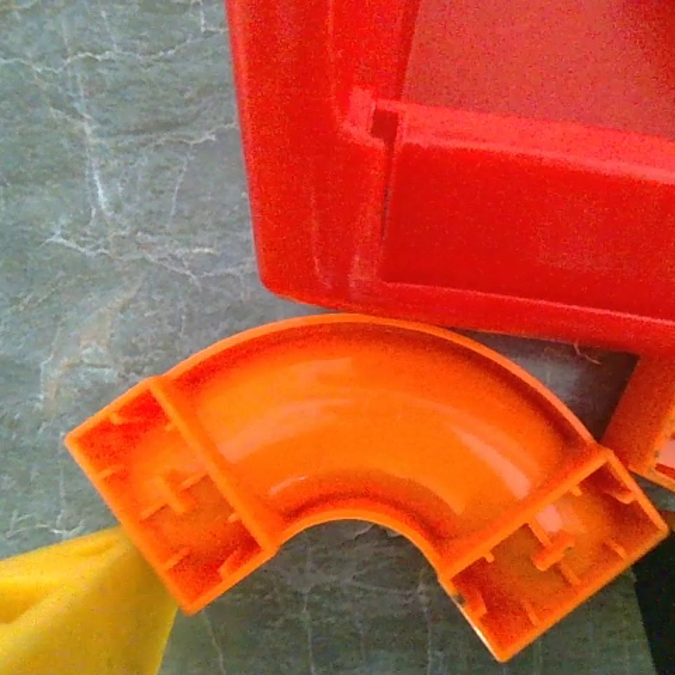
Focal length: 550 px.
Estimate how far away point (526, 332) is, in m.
0.071
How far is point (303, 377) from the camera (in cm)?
8.2
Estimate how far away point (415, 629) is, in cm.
9.7
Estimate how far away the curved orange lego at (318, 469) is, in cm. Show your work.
Physical size ≈ 8.6 cm
Edges: (71, 432), (662, 522)
Apparent size = sqrt((662 - 71)^2 + (522 - 432)^2) = 598 px
Depth = focal length * physical size / apparent size = 550 * 8.6 / 598 = 7.9 cm
